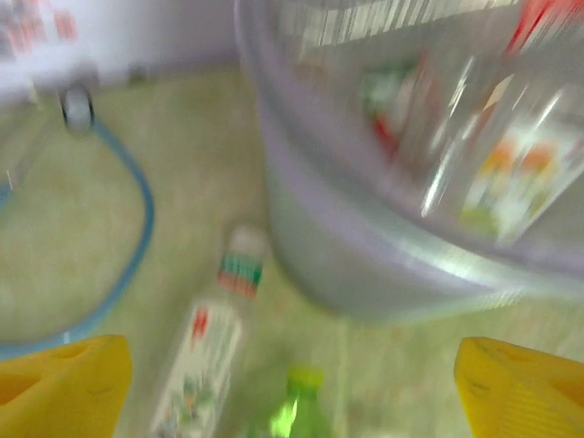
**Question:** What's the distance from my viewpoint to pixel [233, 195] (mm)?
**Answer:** Looks like 433 millimetres.

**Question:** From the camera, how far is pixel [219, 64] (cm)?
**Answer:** The camera is 50.7 centimetres from pixel [219, 64].

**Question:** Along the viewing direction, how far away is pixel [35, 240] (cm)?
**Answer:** Depth: 39.4 centimetres.

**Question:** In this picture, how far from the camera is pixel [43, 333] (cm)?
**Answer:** 36.0 centimetres from the camera.

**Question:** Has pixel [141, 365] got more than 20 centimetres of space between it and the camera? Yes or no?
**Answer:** Yes.

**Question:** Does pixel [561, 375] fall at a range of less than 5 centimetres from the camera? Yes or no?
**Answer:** No.

